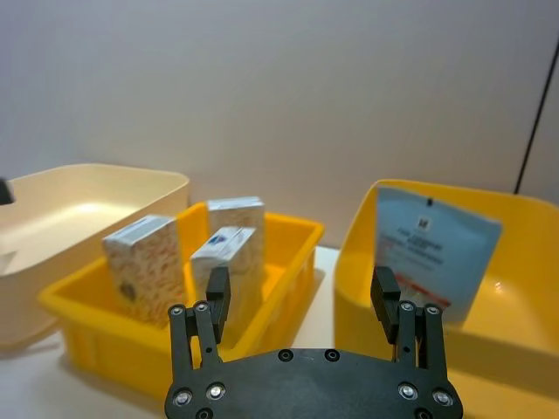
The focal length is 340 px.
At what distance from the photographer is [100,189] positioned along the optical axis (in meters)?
0.614

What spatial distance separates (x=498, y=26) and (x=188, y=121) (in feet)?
1.372

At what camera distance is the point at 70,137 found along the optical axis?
24.80 inches

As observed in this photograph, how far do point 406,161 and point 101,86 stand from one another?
0.498m

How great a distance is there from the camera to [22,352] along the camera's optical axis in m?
0.304

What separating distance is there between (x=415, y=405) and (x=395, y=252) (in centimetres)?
11.8

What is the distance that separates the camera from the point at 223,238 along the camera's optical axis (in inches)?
11.62

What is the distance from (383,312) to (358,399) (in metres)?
0.054

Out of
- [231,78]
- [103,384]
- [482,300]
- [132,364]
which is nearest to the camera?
[132,364]

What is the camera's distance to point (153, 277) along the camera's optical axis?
311mm

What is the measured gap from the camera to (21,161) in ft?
2.301

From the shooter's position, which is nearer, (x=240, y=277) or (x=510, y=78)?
(x=240, y=277)

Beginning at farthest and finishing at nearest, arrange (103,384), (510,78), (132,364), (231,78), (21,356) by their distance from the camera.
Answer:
(231,78) → (510,78) → (21,356) → (103,384) → (132,364)

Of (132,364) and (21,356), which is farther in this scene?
(21,356)

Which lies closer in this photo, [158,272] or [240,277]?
[240,277]

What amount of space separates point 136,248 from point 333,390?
0.228 metres

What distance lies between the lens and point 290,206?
52.3cm

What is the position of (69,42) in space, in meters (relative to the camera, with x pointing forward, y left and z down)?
(0.557, 0.347, -0.275)

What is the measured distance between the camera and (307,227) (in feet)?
1.367

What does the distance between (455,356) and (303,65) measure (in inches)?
15.00

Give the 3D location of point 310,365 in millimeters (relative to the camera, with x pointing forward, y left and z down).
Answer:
(116, -10, 53)

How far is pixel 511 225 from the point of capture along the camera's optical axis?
0.414 metres

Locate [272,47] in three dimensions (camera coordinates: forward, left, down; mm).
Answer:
(452, 11, -215)
